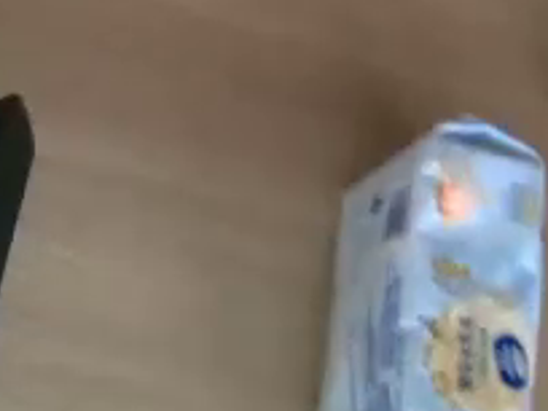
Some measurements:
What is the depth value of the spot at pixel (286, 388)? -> 46.1 centimetres.
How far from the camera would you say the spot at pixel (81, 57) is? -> 45.3 centimetres.
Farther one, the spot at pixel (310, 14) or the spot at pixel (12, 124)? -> The spot at pixel (310, 14).
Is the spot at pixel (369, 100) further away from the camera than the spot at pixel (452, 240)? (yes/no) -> Yes.
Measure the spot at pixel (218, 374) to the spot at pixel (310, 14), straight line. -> 20.9 centimetres.
